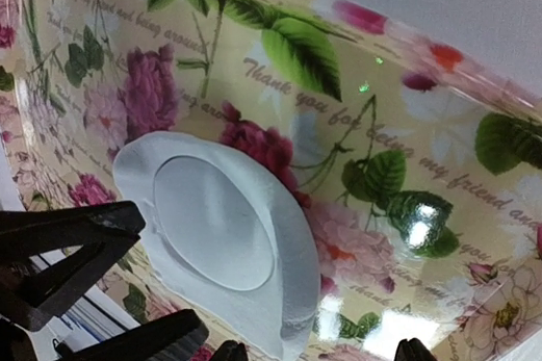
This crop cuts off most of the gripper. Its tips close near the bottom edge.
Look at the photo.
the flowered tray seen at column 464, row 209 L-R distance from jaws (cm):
3.3 to the right
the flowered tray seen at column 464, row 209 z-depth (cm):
8.5
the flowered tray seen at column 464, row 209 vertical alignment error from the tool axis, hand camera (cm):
4.2 up
